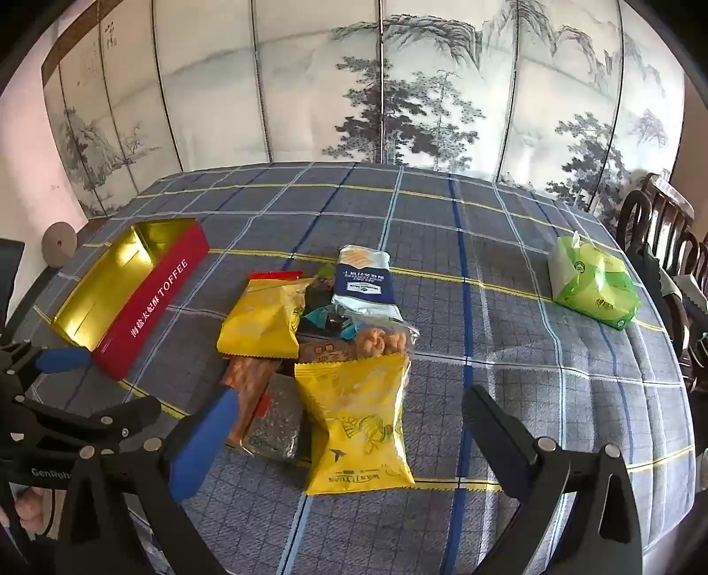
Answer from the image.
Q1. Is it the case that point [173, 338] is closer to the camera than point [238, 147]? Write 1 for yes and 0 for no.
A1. 1

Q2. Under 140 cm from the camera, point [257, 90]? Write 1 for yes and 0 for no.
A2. 1

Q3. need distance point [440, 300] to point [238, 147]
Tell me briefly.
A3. The distance is about 117.8 cm.

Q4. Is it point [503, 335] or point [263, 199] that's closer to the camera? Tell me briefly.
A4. Point [503, 335] is closer.

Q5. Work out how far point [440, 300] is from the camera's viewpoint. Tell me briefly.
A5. Depth: 27.5 cm.

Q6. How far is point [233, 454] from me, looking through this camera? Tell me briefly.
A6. 17.3 cm from the camera.

